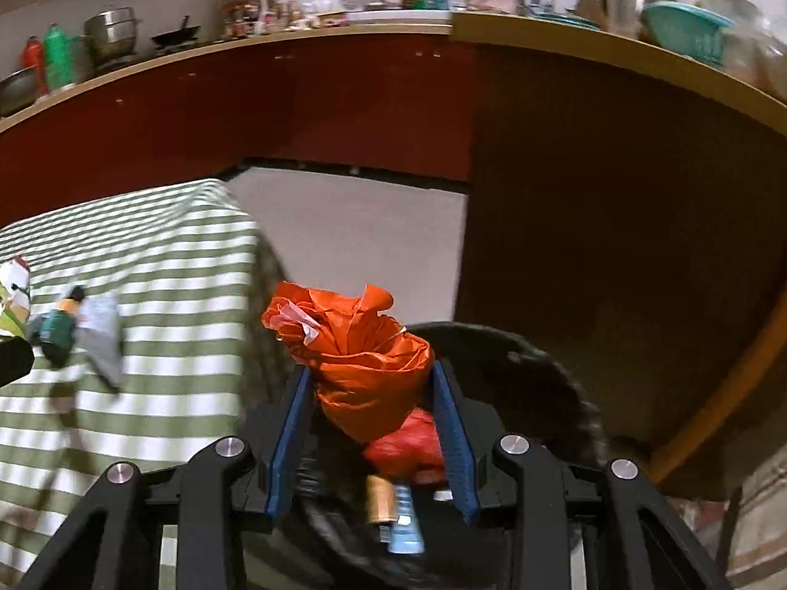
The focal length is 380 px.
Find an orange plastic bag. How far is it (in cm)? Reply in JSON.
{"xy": [370, 368], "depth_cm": 10.6}
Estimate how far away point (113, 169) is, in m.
1.22
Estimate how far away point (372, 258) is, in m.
1.31
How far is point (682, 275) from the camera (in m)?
0.40
